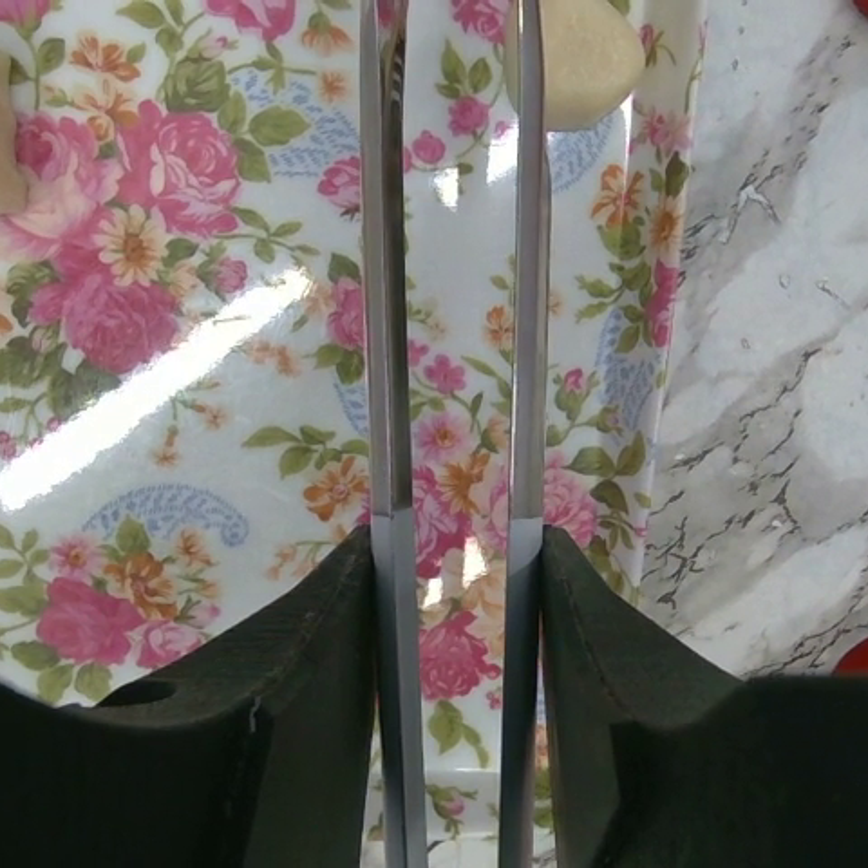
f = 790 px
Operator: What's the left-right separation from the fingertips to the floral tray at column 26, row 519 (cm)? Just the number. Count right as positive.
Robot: -11.0
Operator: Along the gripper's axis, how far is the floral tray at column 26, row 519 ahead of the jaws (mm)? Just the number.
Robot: 29
